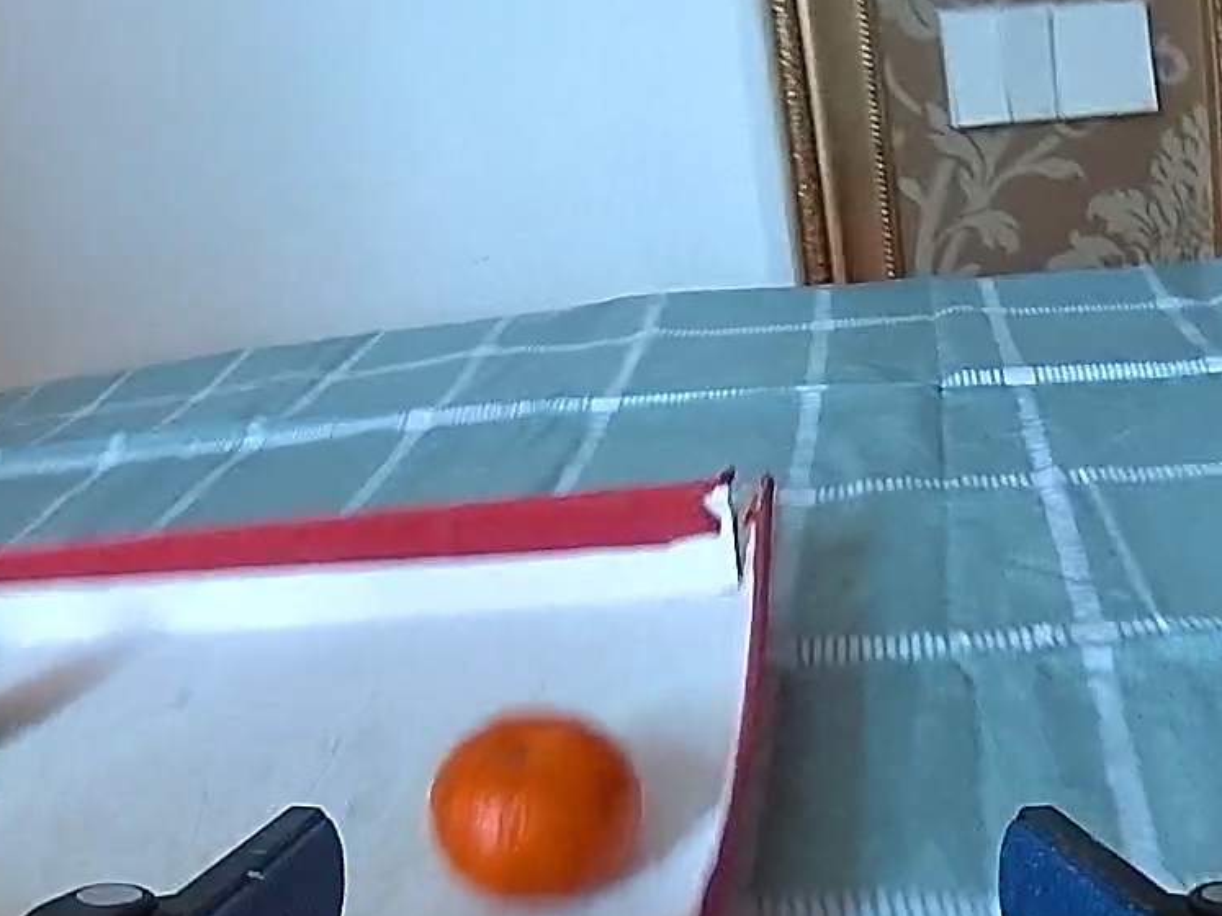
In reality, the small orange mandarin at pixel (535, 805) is 4 centimetres wide.
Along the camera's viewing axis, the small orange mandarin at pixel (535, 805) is 24 centimetres out.
